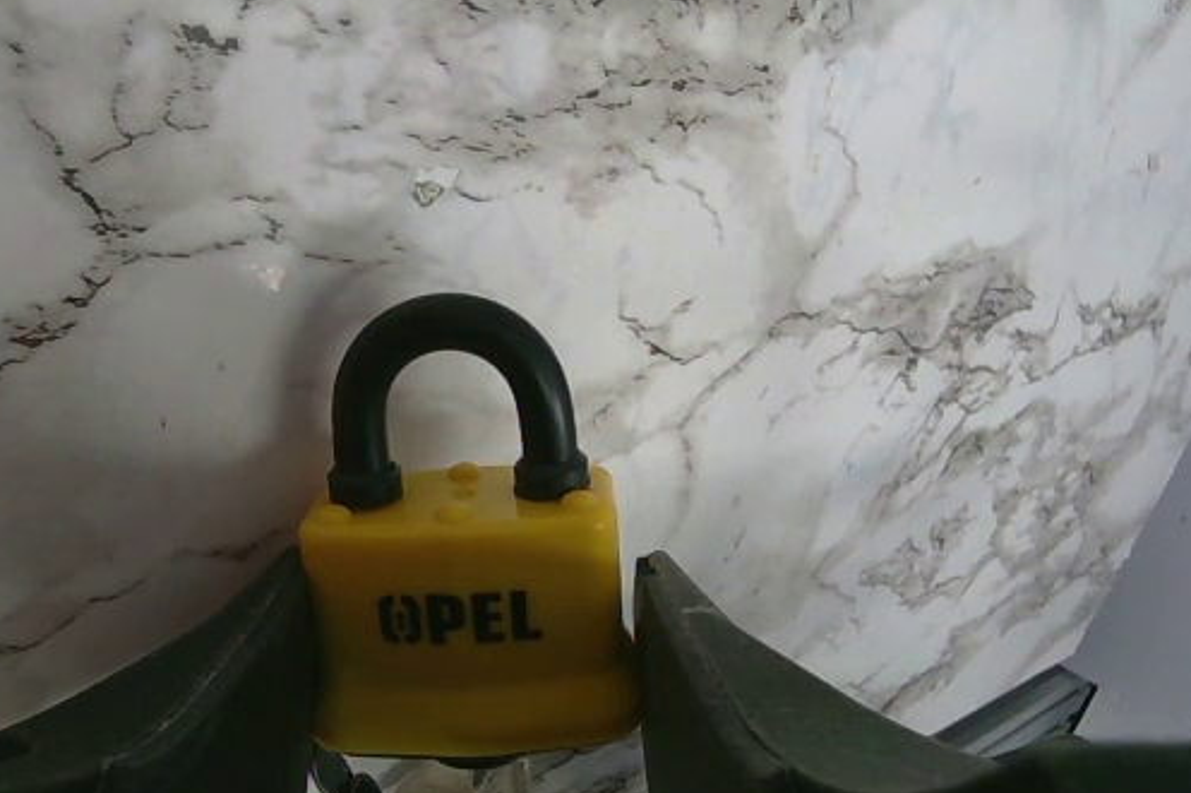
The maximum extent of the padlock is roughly 6.2 centimetres.
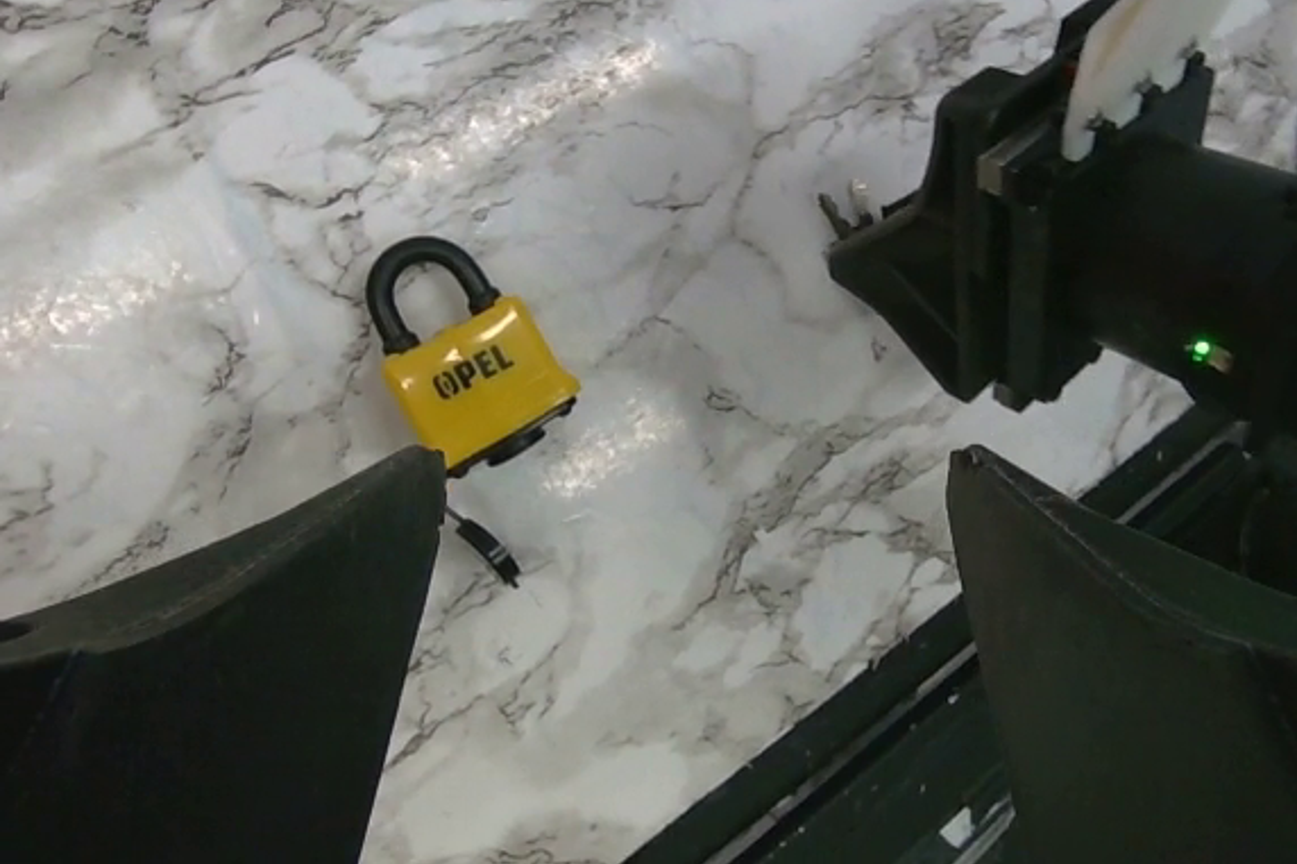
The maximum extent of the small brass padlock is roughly 6.8 centimetres.
